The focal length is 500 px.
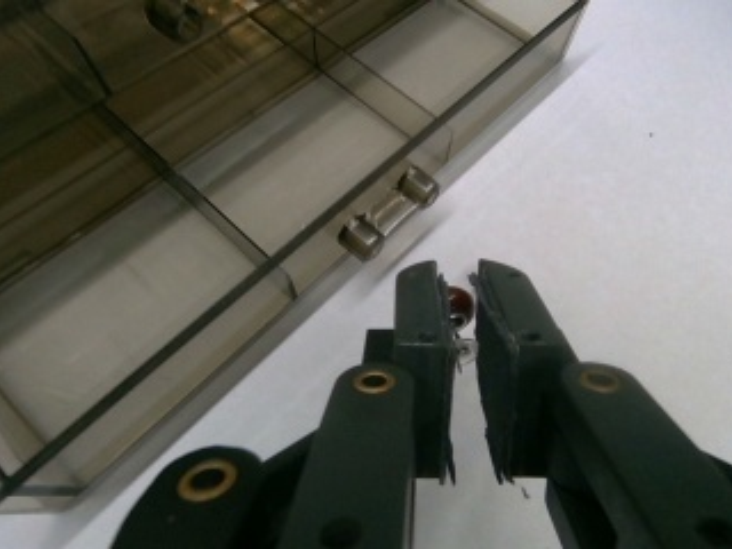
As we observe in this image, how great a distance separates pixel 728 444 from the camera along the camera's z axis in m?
0.13

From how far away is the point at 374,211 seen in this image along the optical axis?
147 millimetres

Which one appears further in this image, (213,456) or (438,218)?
(438,218)

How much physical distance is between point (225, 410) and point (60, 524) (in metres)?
0.05

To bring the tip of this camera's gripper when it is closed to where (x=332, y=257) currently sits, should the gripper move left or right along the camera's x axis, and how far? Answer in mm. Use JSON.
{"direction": "left", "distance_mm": 29}

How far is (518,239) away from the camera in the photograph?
164mm

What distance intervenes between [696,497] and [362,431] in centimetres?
3.7

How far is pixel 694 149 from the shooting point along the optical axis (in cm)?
18.0

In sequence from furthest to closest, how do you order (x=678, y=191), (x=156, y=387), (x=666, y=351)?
(x=678, y=191), (x=666, y=351), (x=156, y=387)

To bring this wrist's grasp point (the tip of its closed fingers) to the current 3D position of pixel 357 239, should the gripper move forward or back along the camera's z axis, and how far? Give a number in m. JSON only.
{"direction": "forward", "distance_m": 0.030}

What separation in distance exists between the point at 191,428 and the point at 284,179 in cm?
8.4

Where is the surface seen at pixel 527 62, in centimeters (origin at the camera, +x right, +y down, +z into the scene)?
(5.6, -7.3, 16.7)

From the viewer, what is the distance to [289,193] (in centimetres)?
17.0

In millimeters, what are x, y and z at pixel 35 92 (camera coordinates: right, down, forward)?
(-80, -44, 127)

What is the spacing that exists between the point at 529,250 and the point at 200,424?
0.11 m

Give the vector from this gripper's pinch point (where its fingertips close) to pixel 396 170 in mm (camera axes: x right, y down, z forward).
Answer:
(-10, -38, 31)

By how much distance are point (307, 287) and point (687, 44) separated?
0.648 ft

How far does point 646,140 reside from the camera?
0.18m

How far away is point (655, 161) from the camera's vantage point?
177 millimetres

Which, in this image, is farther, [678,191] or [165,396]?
[678,191]

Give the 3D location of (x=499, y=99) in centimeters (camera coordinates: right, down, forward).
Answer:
(4.8, -6.3, 17.4)

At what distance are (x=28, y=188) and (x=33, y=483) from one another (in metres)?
0.10

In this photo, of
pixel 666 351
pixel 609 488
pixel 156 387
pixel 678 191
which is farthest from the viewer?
pixel 678 191

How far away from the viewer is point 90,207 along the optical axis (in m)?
0.17

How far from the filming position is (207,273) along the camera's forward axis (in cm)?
15.7

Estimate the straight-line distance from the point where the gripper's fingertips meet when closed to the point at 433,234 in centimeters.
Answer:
5.7
